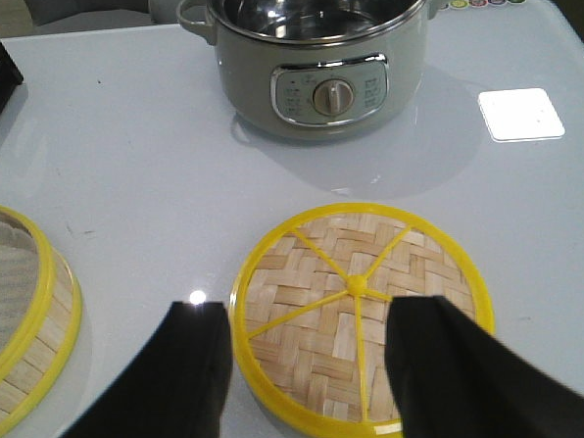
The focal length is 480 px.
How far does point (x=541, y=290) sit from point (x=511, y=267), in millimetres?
31 mm
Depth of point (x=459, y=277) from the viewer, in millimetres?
421 mm
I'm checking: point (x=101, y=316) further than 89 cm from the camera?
no
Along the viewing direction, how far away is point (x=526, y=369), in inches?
3.2 in
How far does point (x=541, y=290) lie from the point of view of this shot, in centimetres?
43.4 cm
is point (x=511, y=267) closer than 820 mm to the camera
yes
